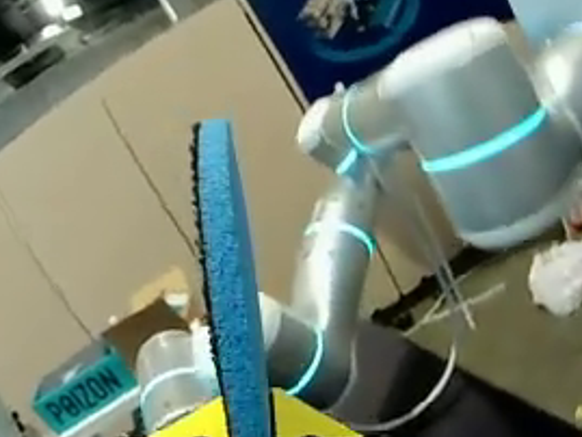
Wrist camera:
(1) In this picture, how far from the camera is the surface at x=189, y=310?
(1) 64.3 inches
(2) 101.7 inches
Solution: (1)
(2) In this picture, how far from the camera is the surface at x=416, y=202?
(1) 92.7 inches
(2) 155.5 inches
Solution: (1)
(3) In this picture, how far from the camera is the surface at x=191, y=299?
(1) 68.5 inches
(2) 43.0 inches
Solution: (1)
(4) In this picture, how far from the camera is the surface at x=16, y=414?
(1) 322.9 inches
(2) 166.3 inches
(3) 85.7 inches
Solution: (3)
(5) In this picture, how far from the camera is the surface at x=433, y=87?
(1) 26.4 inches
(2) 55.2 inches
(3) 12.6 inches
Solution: (3)
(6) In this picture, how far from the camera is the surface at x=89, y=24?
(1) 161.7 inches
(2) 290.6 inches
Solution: (2)
